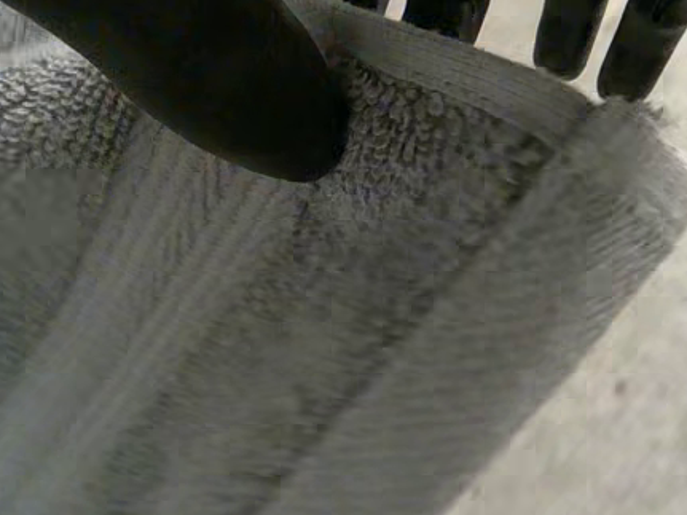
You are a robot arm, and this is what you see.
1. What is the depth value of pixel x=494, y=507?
51.1 centimetres
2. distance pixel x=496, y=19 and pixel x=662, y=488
48.8 centimetres
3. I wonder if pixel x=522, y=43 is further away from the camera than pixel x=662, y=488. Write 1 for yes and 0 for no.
1
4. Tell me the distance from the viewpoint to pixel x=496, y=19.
67.1 centimetres
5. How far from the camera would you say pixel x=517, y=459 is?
52.0 centimetres
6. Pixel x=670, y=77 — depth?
61.1 centimetres
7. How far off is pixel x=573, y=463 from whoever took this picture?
51.2 centimetres
